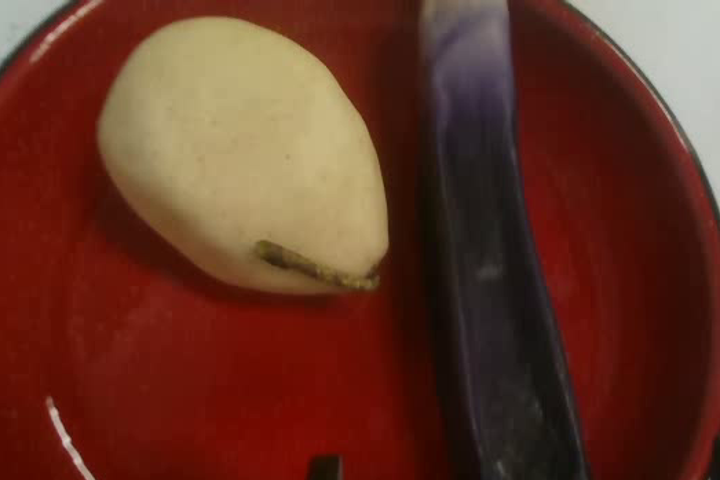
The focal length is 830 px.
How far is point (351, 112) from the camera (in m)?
0.245
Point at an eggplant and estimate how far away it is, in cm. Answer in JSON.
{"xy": [501, 345], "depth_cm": 25.7}
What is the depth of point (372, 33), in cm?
29.5
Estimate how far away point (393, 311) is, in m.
0.289
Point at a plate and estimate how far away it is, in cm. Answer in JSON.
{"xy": [14, 414], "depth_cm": 25.0}
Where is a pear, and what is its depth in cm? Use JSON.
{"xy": [248, 153], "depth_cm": 22.9}
